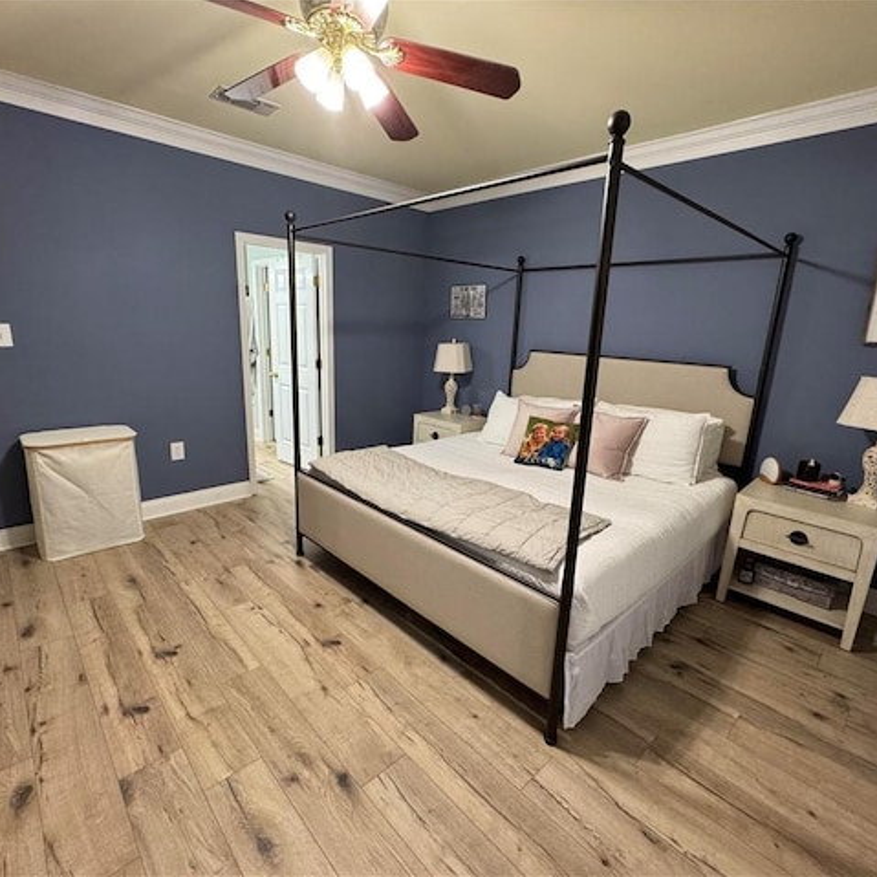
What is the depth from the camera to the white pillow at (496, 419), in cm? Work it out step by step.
Edges: (509, 396), (491, 444)
True span across the line of sight ≈ 36.0 cm
Span in pixels = √((509 − 491)² + (444 − 396)²) = 51 px
Focal length ≈ 470 px
Distance from the camera = focal length × true span / span in pixels = 470 × 36.0 / 51 = 331.8 cm
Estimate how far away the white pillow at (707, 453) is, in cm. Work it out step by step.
Edges: (711, 416), (697, 483)
True span across the line of sight ≈ 37.9 cm
Span in pixels = √((711 − 697)² + (483 − 416)²) = 68 px
Distance from the camera = focal length × true span / span in pixels = 470 × 37.9 / 68 = 262.0 cm
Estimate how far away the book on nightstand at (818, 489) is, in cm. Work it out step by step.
Edges: (785, 484), (844, 487)
True span across the line of sight ≈ 29.8 cm
Span in pixels = √((844 − 785)² + (487 − 484)²) = 59 px
Distance from the camera = focal length × true span / span in pixels = 470 × 29.8 / 59 = 237.4 cm
